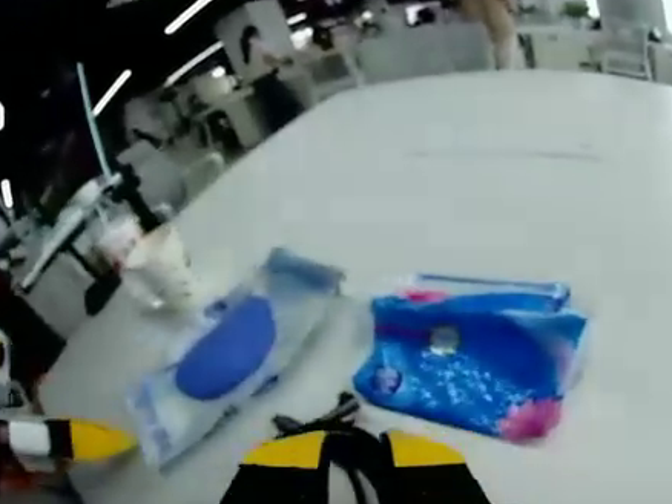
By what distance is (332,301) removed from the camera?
0.27 metres

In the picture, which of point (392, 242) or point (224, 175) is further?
point (224, 175)

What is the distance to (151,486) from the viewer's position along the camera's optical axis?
17.5 centimetres

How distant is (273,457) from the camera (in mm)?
79

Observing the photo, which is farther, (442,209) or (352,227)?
(352,227)

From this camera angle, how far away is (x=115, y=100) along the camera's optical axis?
3.27 meters

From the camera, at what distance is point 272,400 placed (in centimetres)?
20.9

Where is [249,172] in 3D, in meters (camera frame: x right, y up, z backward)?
(-0.178, 0.168, -0.646)

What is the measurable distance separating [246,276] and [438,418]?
0.823ft

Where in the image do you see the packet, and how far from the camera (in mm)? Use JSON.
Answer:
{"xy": [476, 356], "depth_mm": 172}

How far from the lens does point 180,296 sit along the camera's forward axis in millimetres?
320

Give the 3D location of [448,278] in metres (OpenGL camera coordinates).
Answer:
(0.088, -0.019, -0.242)

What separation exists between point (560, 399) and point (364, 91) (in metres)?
1.00

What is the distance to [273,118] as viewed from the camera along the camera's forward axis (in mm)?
3382

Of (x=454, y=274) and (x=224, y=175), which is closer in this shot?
(x=454, y=274)

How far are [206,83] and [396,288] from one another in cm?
432.6

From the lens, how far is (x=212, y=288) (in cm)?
35.3

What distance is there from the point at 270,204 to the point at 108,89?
453.8 cm
